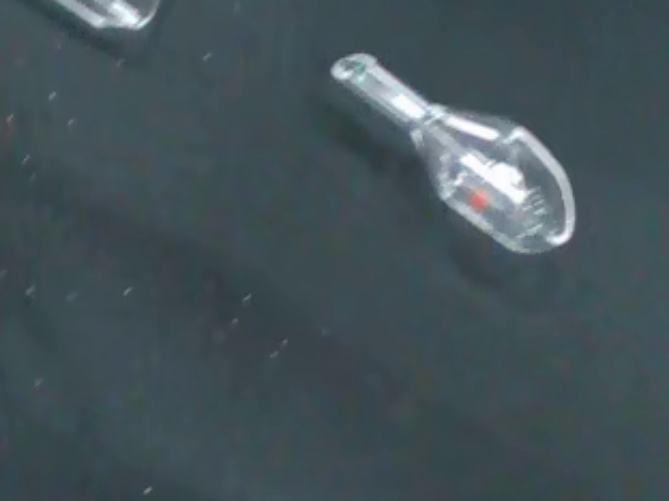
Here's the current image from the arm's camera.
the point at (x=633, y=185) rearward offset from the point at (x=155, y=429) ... 18.3cm.
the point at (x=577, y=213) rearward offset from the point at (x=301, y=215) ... 8.8cm.
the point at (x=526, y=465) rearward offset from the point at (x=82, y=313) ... 8.3cm.
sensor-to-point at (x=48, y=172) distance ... 37.6cm.
